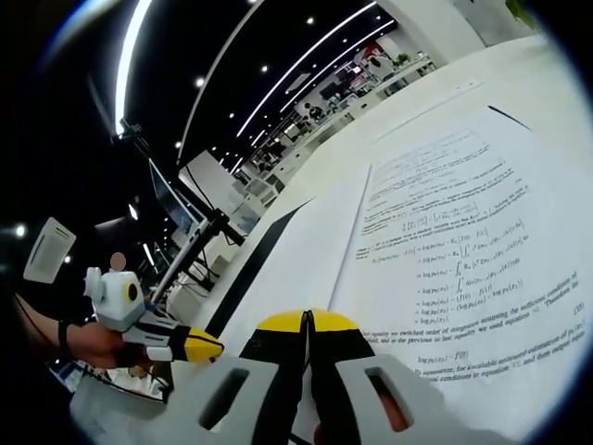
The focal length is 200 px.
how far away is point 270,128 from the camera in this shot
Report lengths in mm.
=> 5281
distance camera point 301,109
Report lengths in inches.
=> 198.0
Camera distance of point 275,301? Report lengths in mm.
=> 188
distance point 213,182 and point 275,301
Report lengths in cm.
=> 470.9
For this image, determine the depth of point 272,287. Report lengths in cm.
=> 21.8
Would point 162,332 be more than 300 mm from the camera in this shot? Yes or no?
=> no
